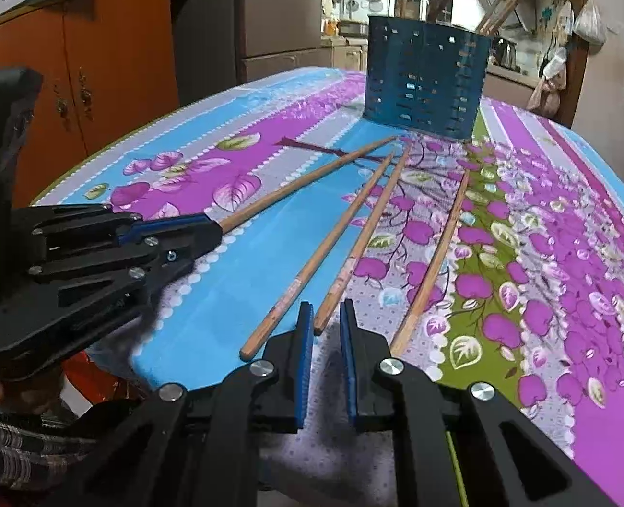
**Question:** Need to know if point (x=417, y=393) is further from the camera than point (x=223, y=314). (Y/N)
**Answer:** N

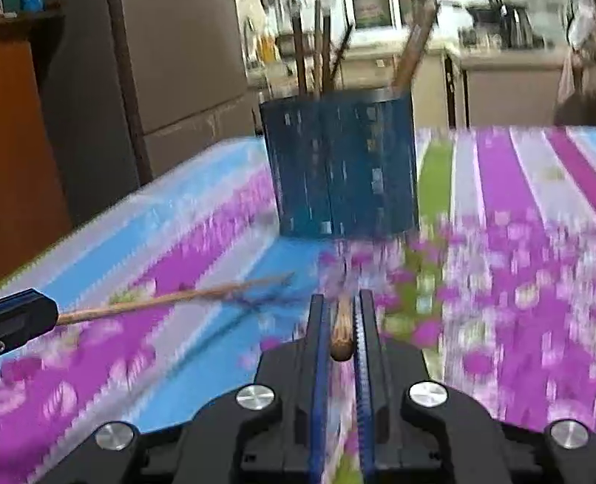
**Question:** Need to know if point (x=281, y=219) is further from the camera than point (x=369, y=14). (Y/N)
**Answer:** N

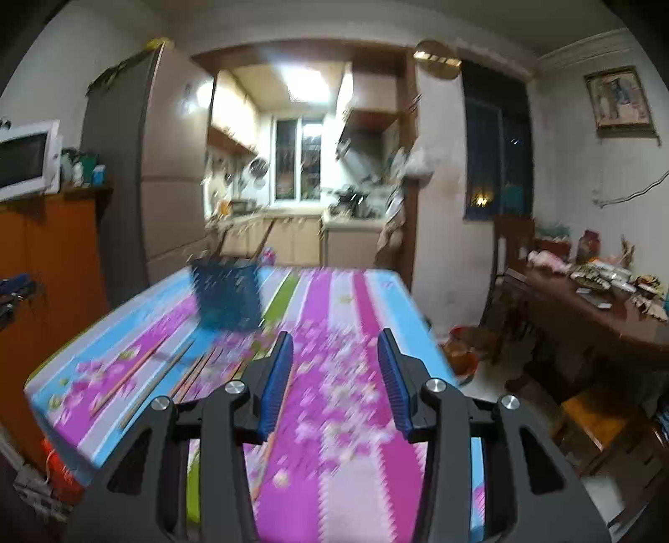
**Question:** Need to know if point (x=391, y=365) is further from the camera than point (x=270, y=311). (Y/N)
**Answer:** N

